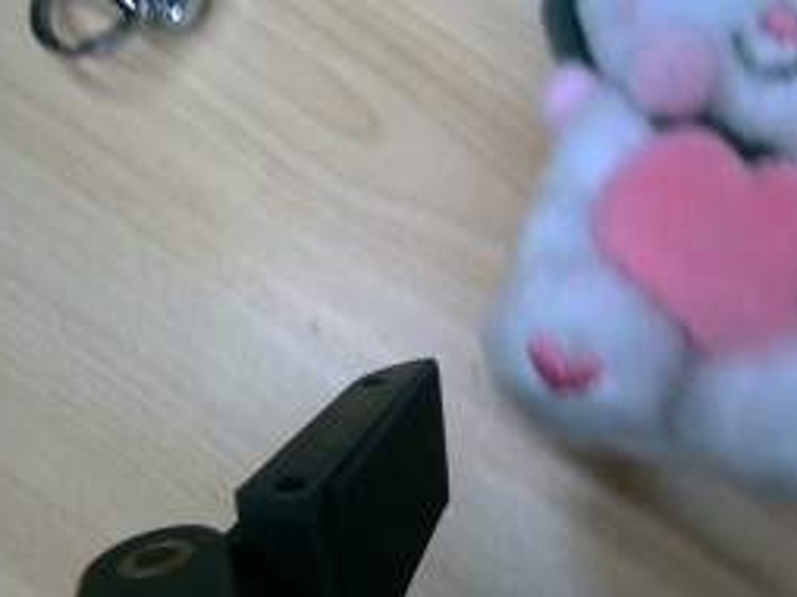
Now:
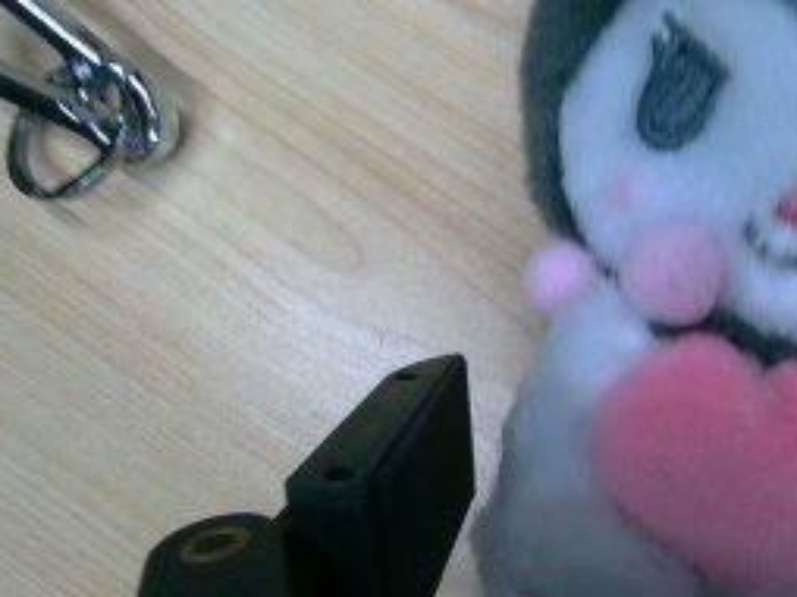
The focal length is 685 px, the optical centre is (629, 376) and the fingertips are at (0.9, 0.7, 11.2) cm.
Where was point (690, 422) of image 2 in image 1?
[683, 190]
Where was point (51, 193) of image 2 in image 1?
[73, 50]
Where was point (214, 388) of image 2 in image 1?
[231, 246]
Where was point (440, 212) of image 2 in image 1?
[451, 84]
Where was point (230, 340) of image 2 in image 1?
[246, 201]
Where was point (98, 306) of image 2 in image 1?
[118, 169]
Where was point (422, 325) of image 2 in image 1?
[430, 189]
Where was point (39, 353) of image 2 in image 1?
[59, 214]
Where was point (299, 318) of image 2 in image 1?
[313, 182]
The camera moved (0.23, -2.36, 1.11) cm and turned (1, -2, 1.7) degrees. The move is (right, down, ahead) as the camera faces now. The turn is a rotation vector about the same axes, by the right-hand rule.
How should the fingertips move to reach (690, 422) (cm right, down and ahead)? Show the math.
Match in image 1: (683, 190)
Lens distortion: small
Without the rotation = (683, 190) rotated by (-1, 2, -1.7) degrees = (701, 200)
Shift in y = 200 - 422 = -222 px
Pixels from centre = 200 - 376 = -176 px
Depth = (focal length * move down - pixels from centre * move ahead) / shift = (685 * (-2.36) - (-176) * 1.11) / (-222) = (-1616.6 - (-195.36)) / (-222) = -1421.24 / (-222) = 6.4 cm
Right of the camera = (x - centre x) * depth / focal length = (690 - 629) * 6.4 / 685 = 0.6 cm
Down from the camera = (y - centre y) * depth / focal length = (422 - 376) * 6.4 / 685 = 0.4 cm
From the fingertips = (right, down, depth) - fingertips = (0.6, 0.4, 6.4) - (0.9, 0.7, 11.2) = (-0.3, -0.3, -4.8) cm
Between the fingers? maybe
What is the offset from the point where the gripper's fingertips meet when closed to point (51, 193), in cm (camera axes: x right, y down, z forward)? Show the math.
Match in image 1: (73, 50)
Lens distortion: small
Without the rotation = (73, 50) rotated by (-1, 2, -1.7) degrees = (107, 89)
Shift in y = 89 - 193 = -104 px
Pixels from centre = 89 - 376 = -287 px
Depth = (focal length * move down - pixels from centre * move ahead) / shift = (685 * (-2.36) - (-287) * 1.11) / (-104) = (-1616.6 - (-318.57)) / (-104) = -1298.03 / (-104) = 12.5 cm
Right of the camera ~ -10.7 cm
Down from the camera ~ -3.4 cm
From the fingertips = (right, down, depth) - fingertips = (-10.7, -3.4, 12.5) - (0.9, 0.7, 11.2) = (-11.6, -4.1, 1.3) cm
Between the fingers? no
